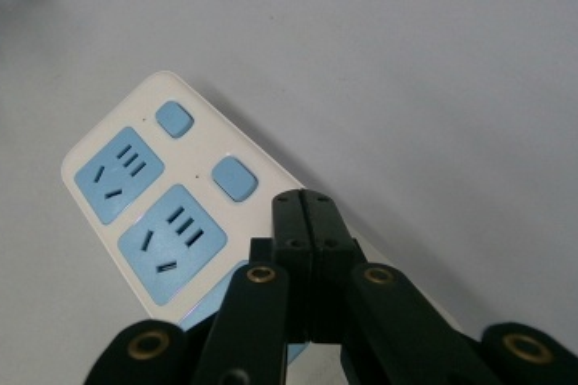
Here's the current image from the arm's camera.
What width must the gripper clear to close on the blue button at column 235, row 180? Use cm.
Around 1.1 cm, I'd say.
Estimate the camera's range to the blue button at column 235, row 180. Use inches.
Looks like 5.0 in.
